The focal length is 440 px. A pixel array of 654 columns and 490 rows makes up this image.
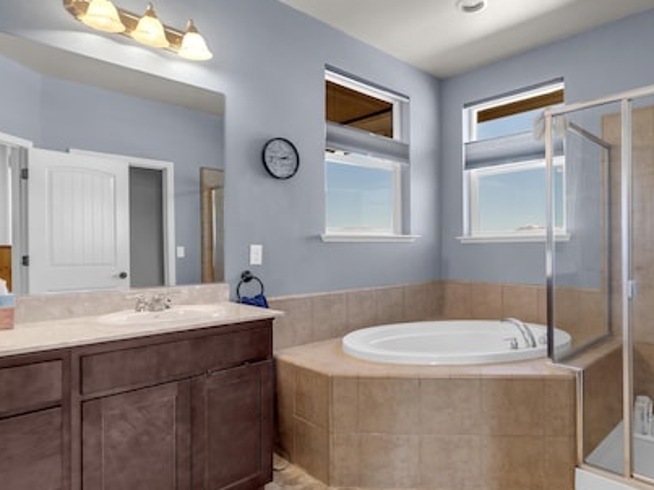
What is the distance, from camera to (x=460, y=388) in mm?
1997

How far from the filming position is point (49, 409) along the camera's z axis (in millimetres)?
1527

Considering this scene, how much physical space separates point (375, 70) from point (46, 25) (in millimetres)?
1989

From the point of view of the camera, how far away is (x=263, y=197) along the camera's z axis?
2675 millimetres

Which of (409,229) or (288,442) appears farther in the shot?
(409,229)

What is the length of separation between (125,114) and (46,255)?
0.73 m

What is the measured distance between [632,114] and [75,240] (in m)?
2.63

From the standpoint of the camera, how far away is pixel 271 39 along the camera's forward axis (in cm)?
271

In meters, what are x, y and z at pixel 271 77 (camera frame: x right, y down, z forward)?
(-0.31, -1.01, 2.70)

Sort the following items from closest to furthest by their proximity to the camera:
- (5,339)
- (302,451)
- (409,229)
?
1. (5,339)
2. (302,451)
3. (409,229)

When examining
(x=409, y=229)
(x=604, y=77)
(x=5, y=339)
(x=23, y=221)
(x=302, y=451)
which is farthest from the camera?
(x=409, y=229)

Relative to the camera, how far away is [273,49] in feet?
8.90

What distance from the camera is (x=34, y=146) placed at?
6.41 feet

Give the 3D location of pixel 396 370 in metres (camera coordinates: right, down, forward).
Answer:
(0.35, 0.62, 2.10)

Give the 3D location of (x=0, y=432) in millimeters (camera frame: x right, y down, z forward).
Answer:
(-958, 563, 1447)

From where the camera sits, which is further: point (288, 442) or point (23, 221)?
point (288, 442)

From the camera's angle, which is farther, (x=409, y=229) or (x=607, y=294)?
(x=409, y=229)

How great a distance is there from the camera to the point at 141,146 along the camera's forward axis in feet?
7.29

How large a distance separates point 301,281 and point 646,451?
2.05m

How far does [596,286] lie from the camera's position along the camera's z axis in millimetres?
2252

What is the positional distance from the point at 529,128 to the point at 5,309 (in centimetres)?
322

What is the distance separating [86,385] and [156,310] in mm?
572

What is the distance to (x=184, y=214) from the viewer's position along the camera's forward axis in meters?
2.35
